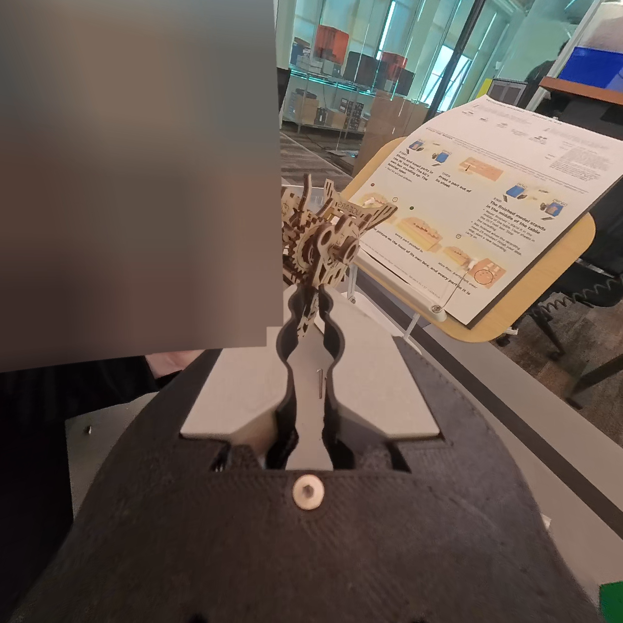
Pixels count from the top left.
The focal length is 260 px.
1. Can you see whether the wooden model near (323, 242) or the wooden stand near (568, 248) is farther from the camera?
wooden stand
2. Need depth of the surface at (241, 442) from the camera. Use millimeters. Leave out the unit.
62
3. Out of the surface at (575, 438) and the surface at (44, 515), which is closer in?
surface at (44, 515)
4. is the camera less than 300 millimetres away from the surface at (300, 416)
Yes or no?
no
